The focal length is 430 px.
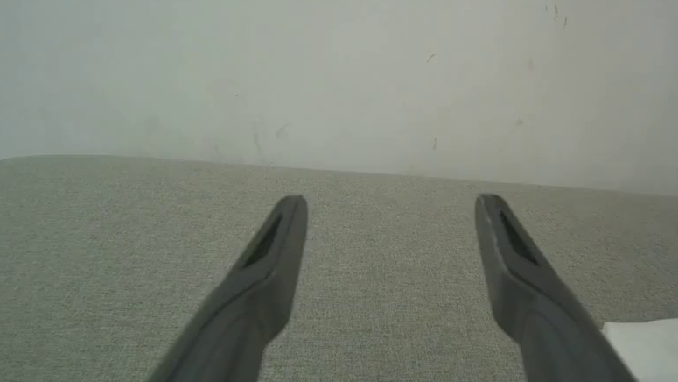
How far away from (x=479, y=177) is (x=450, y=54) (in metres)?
0.206

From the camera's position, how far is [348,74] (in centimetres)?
58.9

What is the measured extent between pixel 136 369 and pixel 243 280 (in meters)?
0.222

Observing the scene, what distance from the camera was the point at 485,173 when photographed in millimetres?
662

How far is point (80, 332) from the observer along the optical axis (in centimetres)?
29.0

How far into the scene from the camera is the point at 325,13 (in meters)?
0.548

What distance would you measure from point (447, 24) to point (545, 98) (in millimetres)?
188

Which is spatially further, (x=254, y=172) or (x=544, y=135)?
(x=544, y=135)

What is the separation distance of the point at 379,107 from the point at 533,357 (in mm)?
562

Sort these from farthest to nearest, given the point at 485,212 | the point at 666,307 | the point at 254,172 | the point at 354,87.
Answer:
the point at 354,87 > the point at 254,172 > the point at 666,307 > the point at 485,212

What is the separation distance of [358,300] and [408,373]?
0.211ft

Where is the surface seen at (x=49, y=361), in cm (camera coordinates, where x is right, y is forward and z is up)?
(-16.0, 27.3, -9.4)

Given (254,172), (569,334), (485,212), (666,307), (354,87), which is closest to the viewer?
(569,334)

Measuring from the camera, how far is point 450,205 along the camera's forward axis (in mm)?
437

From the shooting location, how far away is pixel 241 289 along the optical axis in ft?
0.267

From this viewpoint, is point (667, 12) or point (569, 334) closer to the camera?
point (569, 334)

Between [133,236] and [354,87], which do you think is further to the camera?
[354,87]

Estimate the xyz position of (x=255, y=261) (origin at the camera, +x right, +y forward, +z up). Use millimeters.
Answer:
(-16, 89, -13)

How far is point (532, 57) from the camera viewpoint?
563mm

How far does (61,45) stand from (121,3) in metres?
0.102

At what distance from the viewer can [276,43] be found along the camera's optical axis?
57.1cm

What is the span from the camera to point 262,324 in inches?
3.31

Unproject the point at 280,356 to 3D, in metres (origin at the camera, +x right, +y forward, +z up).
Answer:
(-0.033, 0.274, -0.096)
